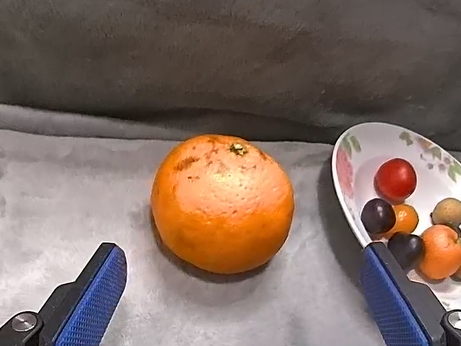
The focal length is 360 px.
Of the large orange at [222, 199] and the red tomato at [396, 180], which object has the smaller physical size?
=> The red tomato.
Which way across the photo must the large orange at [222, 199] be dragged so that it reaches the floral white plate at [367, 145]? Answer right or left.
=> Right.
i need to know: does the large orange at [222, 199] go farther from the camera or closer to the camera when it's moved to the floral white plate at [367, 145]?
=> Farther.
